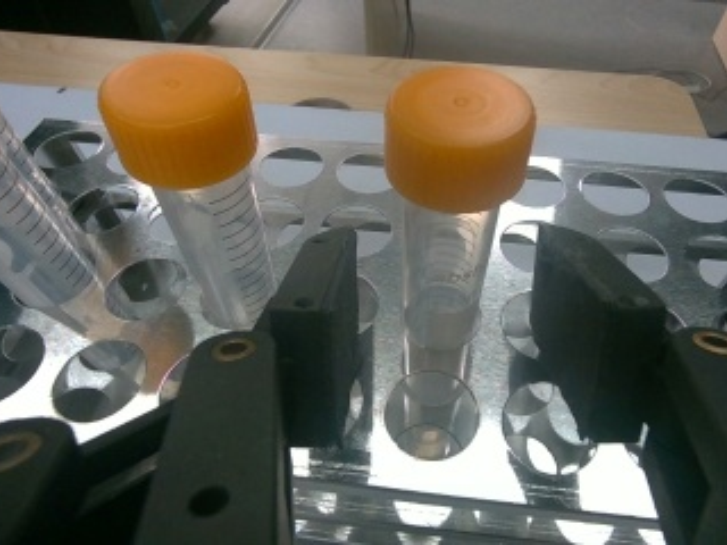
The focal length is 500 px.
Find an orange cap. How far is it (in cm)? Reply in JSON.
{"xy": [176, 96], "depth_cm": 7.0}
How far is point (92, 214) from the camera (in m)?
0.132
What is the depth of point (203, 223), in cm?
8.4
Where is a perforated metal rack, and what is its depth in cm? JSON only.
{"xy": [466, 459], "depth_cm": 9.3}
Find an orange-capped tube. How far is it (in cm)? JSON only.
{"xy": [460, 112], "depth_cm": 6.7}
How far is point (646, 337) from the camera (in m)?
0.071
